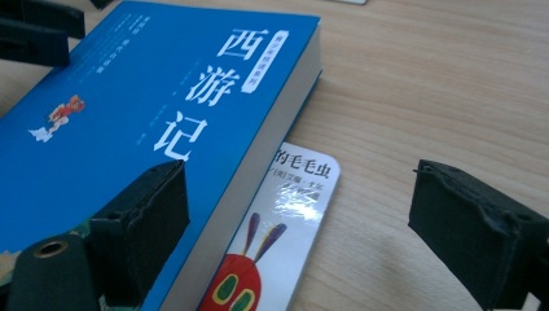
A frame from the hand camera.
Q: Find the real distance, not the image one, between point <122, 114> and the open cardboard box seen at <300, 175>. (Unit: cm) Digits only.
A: Not in this picture
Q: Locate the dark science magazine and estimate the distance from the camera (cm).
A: Dark science magazine not found
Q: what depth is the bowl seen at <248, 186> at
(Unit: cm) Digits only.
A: No bowl in view
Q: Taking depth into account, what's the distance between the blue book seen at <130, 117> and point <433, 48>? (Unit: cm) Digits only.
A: 19.4
